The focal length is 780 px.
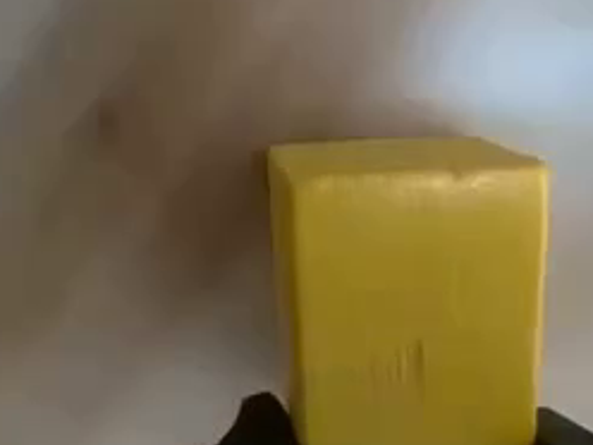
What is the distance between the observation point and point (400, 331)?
0.09 meters

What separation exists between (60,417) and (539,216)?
3.15 inches

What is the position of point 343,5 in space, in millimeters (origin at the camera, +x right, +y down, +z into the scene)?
(7, -29, 110)

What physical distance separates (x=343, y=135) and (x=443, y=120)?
1.5 centimetres

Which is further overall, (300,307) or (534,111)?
(534,111)

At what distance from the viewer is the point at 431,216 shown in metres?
0.09

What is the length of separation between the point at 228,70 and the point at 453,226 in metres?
0.04

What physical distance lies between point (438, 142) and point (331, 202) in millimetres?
28

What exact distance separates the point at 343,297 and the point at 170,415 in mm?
50

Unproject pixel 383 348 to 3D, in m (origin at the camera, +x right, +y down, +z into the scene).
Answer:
(0.010, 0.014, 0.088)

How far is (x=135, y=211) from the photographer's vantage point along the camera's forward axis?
0.12 metres

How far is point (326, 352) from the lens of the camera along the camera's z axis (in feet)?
0.29

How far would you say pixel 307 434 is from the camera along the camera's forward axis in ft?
0.29

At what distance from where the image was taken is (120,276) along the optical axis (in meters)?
0.12

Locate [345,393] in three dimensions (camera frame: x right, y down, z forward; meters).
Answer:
(0.006, 0.020, 0.088)

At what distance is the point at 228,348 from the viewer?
0.396 feet

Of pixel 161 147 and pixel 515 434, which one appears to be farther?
pixel 161 147

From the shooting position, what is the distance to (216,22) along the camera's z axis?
11.0 centimetres

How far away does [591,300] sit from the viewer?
120 mm

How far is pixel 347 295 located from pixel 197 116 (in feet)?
0.13

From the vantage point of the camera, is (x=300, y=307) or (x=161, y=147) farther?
(x=161, y=147)
